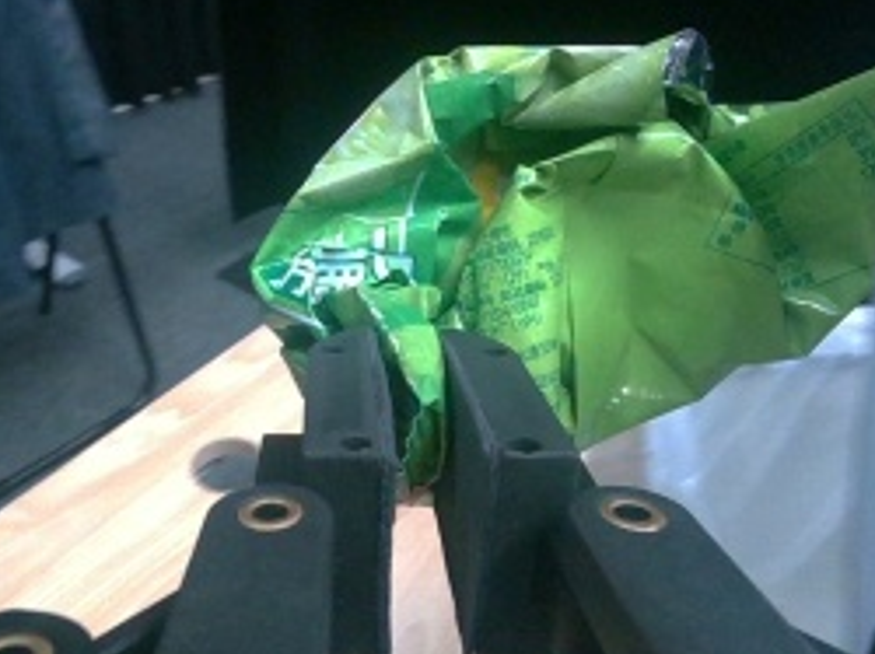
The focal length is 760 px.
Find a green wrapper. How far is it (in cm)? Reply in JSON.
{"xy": [628, 225], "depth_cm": 12.5}
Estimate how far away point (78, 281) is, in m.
1.819
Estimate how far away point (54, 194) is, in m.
1.039
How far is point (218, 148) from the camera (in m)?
2.417
